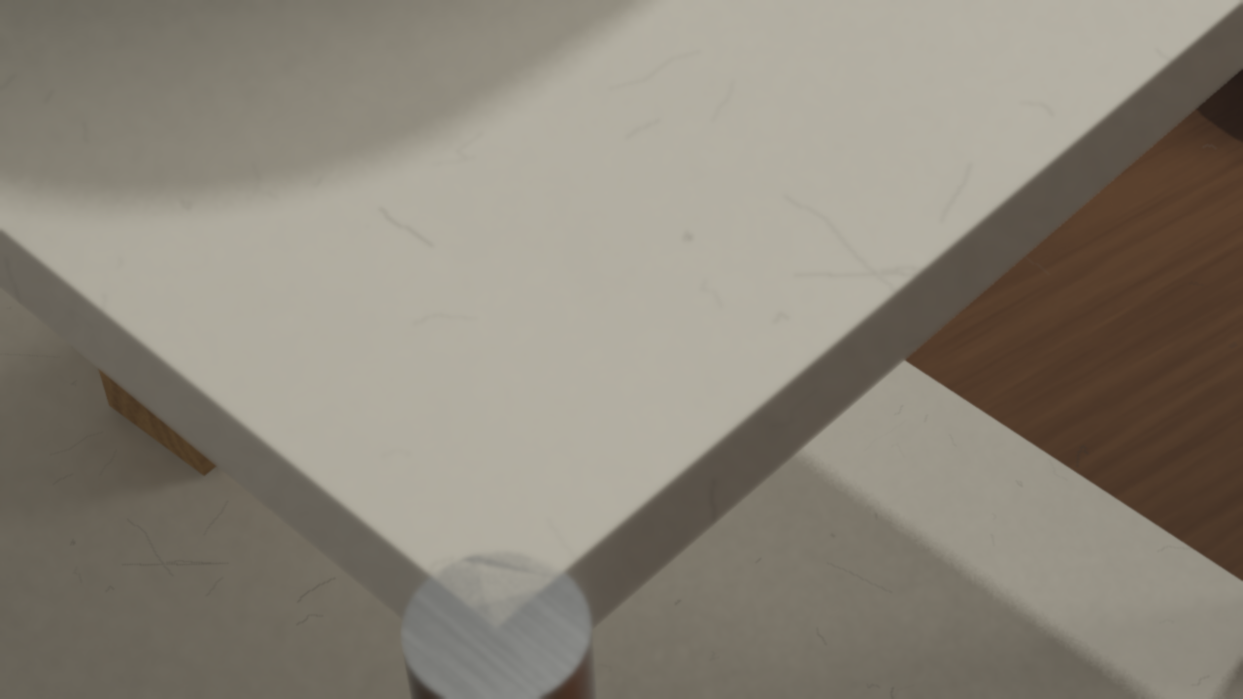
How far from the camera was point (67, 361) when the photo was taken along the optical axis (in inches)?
20.70

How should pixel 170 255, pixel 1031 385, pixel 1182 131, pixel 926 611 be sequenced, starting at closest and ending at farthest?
pixel 170 255
pixel 926 611
pixel 1031 385
pixel 1182 131

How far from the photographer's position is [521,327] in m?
0.246

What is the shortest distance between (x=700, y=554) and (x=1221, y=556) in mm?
107

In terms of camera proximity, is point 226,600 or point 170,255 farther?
point 226,600

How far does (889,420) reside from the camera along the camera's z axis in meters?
0.507

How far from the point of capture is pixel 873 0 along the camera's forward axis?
278 mm

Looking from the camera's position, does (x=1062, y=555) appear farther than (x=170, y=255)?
Yes

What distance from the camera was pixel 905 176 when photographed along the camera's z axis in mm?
259

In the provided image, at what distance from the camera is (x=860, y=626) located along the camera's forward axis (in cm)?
47.3

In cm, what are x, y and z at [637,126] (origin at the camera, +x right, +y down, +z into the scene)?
(0.2, -2.4, 26.6)

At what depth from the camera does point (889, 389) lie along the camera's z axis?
0.513 metres

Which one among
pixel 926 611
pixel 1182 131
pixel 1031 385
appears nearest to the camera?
pixel 926 611

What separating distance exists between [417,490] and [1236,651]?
0.275 metres

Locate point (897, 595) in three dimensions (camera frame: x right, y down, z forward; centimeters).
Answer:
(5.4, 4.8, 47.8)

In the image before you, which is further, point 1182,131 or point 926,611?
point 1182,131

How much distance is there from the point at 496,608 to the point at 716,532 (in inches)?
10.55

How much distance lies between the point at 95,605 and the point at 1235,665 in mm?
222

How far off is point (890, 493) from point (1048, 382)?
2.20 inches

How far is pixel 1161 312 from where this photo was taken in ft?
1.778

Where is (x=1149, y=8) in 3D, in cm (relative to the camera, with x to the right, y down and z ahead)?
(6.0, -3.9, 27.6)

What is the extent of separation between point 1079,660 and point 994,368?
0.087m

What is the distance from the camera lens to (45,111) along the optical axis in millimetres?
270
